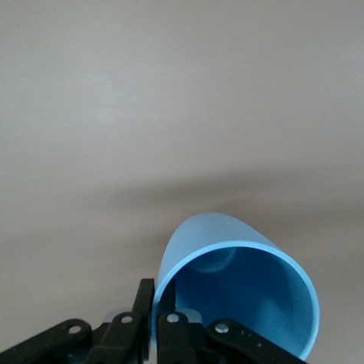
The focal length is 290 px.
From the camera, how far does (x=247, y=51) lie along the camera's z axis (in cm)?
35.9

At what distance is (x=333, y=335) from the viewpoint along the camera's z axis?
0.439 m

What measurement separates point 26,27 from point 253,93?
27.7 centimetres

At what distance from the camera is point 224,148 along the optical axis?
0.376 m

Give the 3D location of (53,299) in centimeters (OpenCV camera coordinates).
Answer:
(-17.3, 15.7, 38.7)

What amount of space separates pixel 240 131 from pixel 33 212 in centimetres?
28.1

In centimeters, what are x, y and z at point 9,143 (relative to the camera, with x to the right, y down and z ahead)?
(-20.8, -4.6, 34.9)

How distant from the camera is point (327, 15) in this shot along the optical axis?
0.361 metres

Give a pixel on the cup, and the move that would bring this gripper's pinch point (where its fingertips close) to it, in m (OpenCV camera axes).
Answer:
(241, 297), offset (0.056, 0.016, 0.041)

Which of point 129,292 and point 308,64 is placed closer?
point 308,64

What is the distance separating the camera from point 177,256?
0.145 metres

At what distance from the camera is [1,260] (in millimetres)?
371

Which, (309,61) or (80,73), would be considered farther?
(309,61)

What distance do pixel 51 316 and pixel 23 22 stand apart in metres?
0.369

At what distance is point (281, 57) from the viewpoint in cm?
36.4

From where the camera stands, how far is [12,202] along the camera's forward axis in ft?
1.183

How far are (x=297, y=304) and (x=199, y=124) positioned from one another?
25.9 centimetres

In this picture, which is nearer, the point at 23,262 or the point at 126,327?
the point at 126,327
